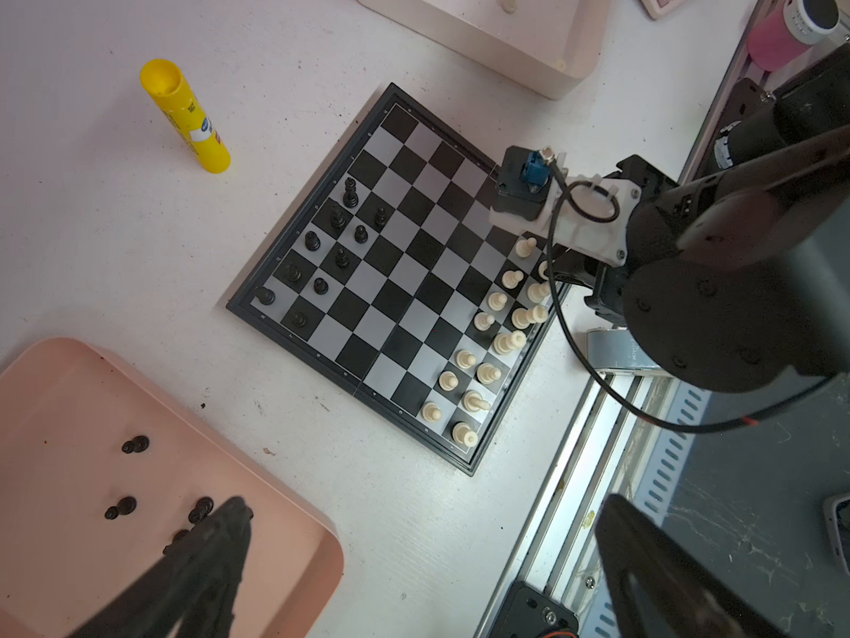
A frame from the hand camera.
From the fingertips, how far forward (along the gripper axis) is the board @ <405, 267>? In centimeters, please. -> 24.9
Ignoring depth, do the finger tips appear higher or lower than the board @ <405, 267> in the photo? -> lower
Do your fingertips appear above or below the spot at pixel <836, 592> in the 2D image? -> above
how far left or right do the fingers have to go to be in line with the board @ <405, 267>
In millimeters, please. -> 10 to the left
